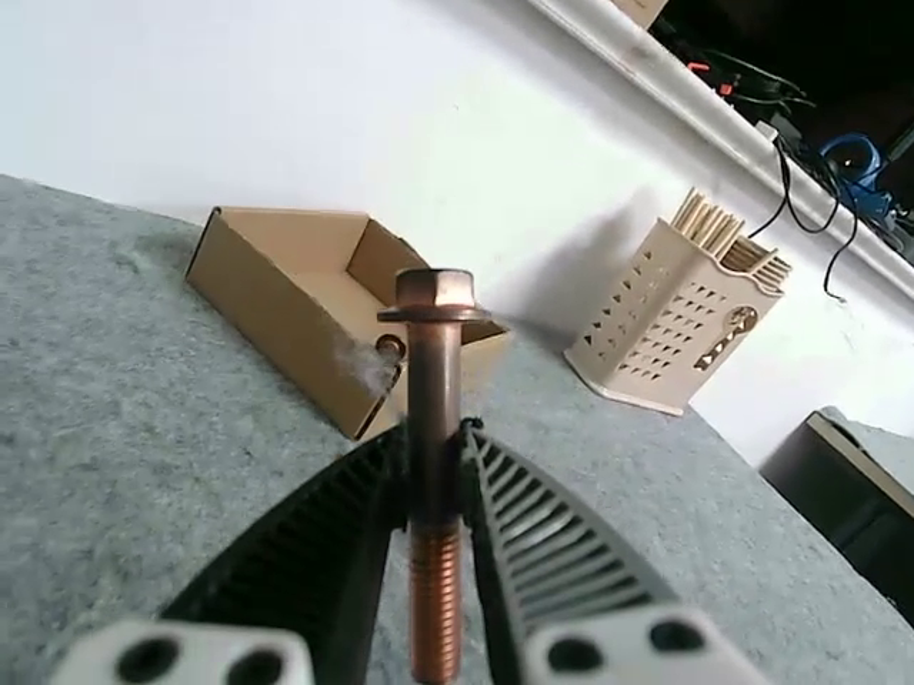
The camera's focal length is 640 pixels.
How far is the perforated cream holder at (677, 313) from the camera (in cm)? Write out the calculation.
Actual span ≈ 15.4 cm
Edges: (619, 398), (717, 261)
Apparent span = sqrt((717 - 619)^2 + (398 - 261)^2) = 168 px
Depth = focal length * actual span / apparent span = 640 * 15.4 / 168 = 58.7 cm
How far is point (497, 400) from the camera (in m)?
0.49
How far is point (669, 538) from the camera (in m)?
0.45
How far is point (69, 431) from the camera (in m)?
0.25
